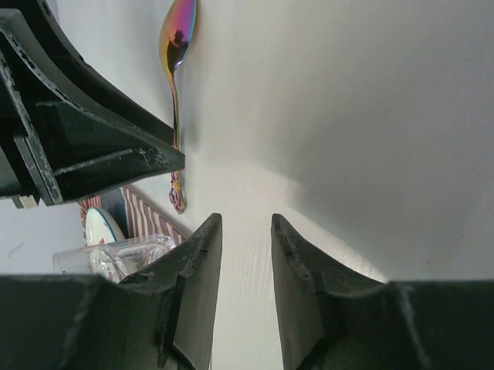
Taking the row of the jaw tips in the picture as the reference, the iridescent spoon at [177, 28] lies above it.
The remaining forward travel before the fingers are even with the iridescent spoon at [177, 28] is 0.122 m.
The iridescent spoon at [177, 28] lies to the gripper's left.
